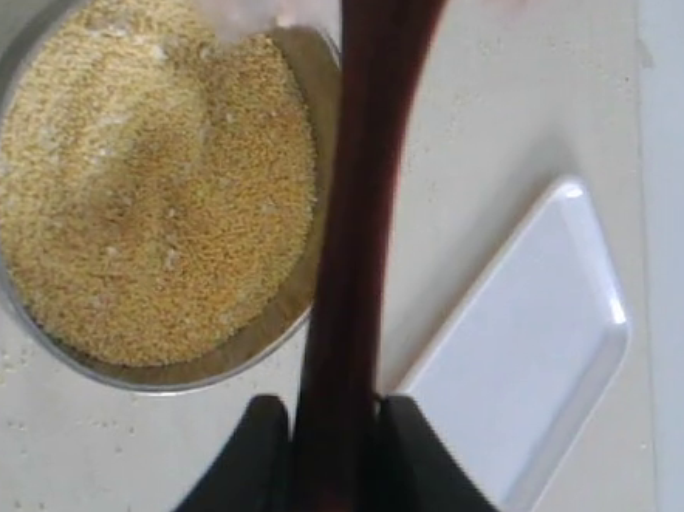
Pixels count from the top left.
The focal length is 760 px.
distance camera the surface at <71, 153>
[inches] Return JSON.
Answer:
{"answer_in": 9.1}
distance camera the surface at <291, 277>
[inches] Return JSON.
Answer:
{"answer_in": 11.7}
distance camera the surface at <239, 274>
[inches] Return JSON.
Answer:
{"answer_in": 11.2}
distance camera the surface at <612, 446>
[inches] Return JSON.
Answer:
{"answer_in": 25.5}
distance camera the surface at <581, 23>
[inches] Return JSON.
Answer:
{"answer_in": 19.4}
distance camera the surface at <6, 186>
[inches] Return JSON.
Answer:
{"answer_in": 8.4}
